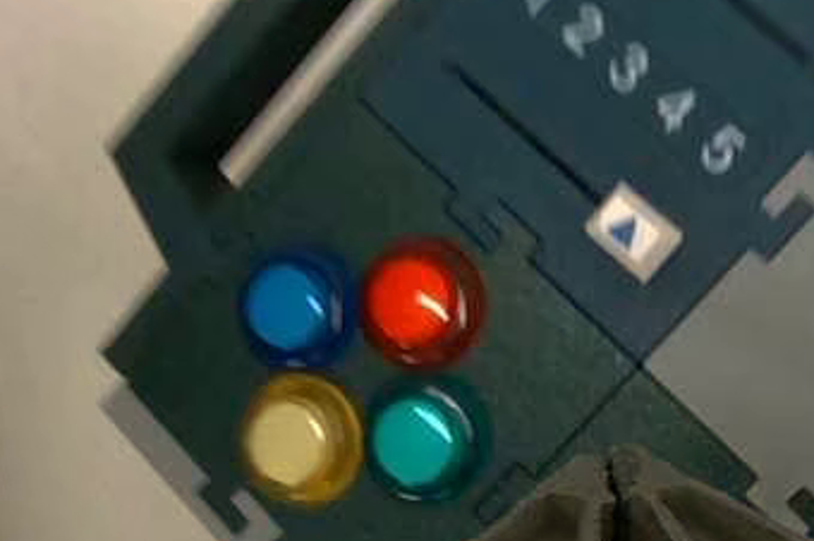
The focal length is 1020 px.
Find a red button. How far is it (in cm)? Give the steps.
Pixel: (424, 290)
Edges: (423, 240), (423, 365)
Size in the image = 365 - 240 = 125 px
Actual size ≈ 3.0 cm
Depth = focal length × actual size / size in the image = 1020 × 3.0 / 125 = 24.5 cm
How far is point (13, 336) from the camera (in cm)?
38.1
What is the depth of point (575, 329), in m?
0.243
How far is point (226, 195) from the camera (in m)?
0.284
